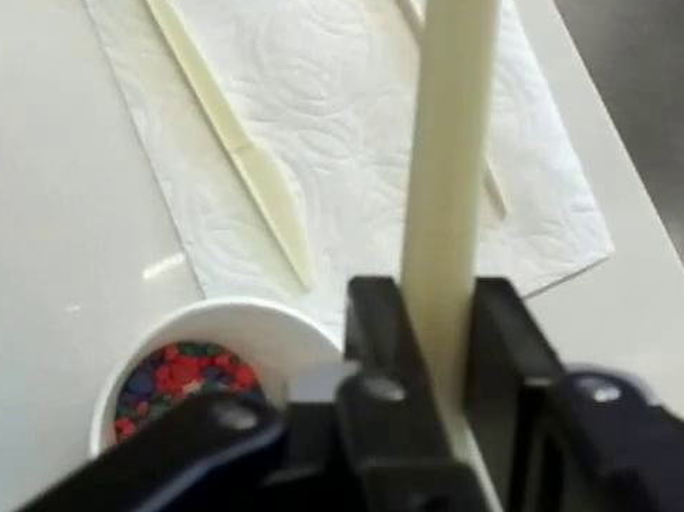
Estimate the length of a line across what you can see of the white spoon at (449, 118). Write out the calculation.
True size ≈ 1.1 cm
Opposite edges: (416, 115), (489, 122)
Apparent size = √((489 − 416)² + (122 − 115)²) = 73 px
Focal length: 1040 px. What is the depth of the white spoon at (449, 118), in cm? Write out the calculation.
Distance = focal length × true size / apparent size = 1040 × 1.1 / 73 = 15.7 cm
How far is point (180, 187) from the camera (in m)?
0.432
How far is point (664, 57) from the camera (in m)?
0.674
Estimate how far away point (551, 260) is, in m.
0.461
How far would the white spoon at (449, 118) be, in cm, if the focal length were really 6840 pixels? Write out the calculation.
Distance = focal length × true size / apparent size = 6840 × 1.1 / 73 = 103.1 cm
